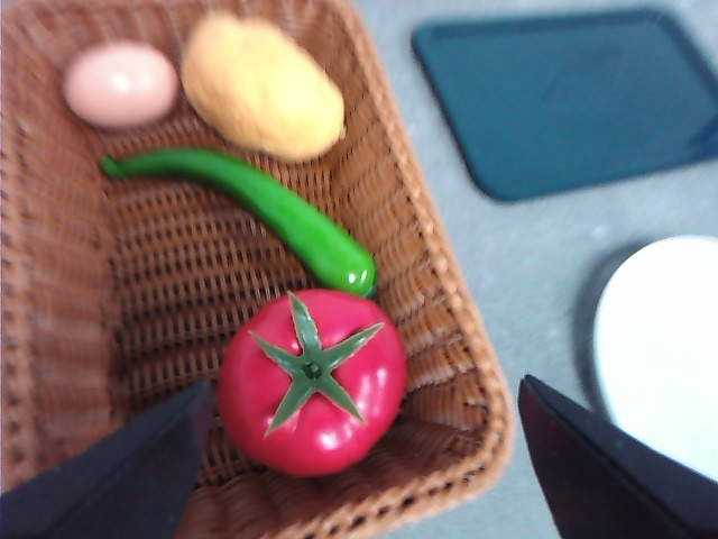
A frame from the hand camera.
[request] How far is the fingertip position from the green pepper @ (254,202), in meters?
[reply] 0.17 m
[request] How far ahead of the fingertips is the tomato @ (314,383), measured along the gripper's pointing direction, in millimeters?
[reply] 65 mm
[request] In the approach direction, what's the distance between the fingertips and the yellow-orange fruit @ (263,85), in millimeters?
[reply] 176 mm
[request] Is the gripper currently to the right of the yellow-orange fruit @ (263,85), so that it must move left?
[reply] yes
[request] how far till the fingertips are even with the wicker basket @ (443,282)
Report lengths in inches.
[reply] 5 in
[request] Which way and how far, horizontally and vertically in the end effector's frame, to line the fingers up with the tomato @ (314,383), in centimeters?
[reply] left by 2 cm, down by 4 cm
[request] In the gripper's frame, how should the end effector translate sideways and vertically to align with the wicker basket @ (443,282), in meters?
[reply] right by 0.04 m, down by 0.02 m
